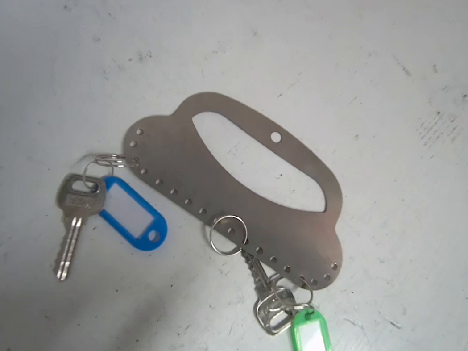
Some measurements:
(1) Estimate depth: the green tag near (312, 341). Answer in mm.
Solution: 177
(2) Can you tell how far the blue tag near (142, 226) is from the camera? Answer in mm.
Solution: 173
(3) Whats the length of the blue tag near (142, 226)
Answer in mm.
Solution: 42
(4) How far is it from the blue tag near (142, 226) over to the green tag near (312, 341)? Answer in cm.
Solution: 11.7
